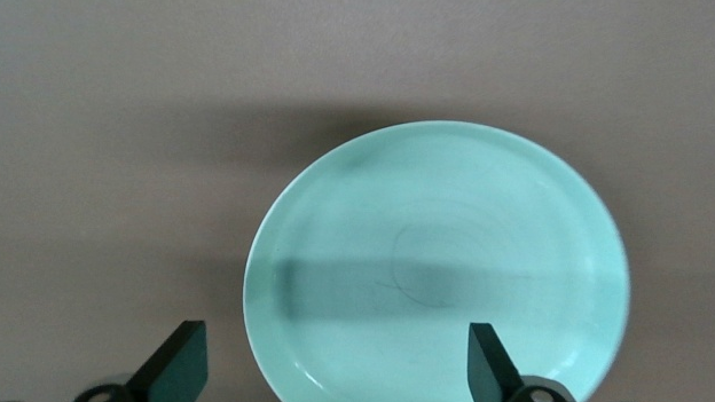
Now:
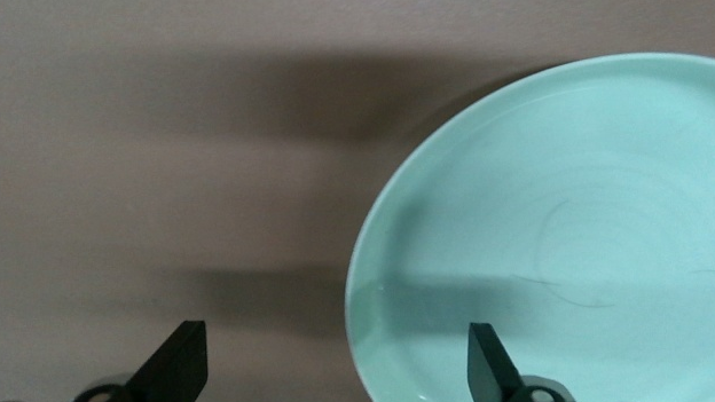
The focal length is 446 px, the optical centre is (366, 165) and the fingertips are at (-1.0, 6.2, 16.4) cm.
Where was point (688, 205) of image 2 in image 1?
[498, 228]
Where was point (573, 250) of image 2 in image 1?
[419, 262]
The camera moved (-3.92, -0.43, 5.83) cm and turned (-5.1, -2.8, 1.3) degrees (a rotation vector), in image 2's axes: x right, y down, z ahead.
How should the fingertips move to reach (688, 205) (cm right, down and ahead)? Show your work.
In image 1: (498, 228)
Lens distortion: small
Without the rotation = (498, 228) rotated by (5.1, 2.8, -1.3) degrees = (522, 185)
Shift in x = 522 - 688 = -166 px
Pixels from centre = 522 - 366 = 156 px
Depth = (focal length * move right - pixels from centre * move ahead) / shift = (446 * (-3.92) - 156 * 5.83) / (-166) = (-1748.32 - 909.48) / (-166) = -2657.8 / (-166) = 16.0 cm
Right of the camera: about 11.7 cm
Down from the camera: about 1.5 cm
Offset = (right, down, depth) - fingertips = (11.7, 1.5, 16.0) - (-1.0, 6.2, 16.4) = (12.7, -4.7, -0.4) cm
Between the fingers? no
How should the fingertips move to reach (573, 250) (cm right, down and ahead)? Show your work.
In image 1: (419, 262)
Lens distortion: small
Without the rotation = (419, 262) rotated by (5.1, 2.8, -1.3) degrees = (442, 220)
Shift in x = 442 - 573 = -131 px
Pixels from centre = 442 - 366 = 76 px
Depth = (focal length * move right - pixels from centre * move ahead) / shift = (446 * (-3.92) - 76 * 5.83) / (-131) = (-1748.32 - 443.08) / (-131) = -2191.4 / (-131) = 16.7 cm
Right of the camera = (x - centre x) * depth / focal length = (573 - 366) * 16.7 / 446 = 7.8 cm
Down from the camera = (y - centre y) * depth / focal length = (250 - 165) * 16.7 / 446 = 3.2 cm
Offset = (right, down, depth) - fingertips = (7.8, 3.2, 16.7) - (-1.0, 6.2, 16.4) = (8.8, -3.0, 0.3) cm
Between the fingers? no
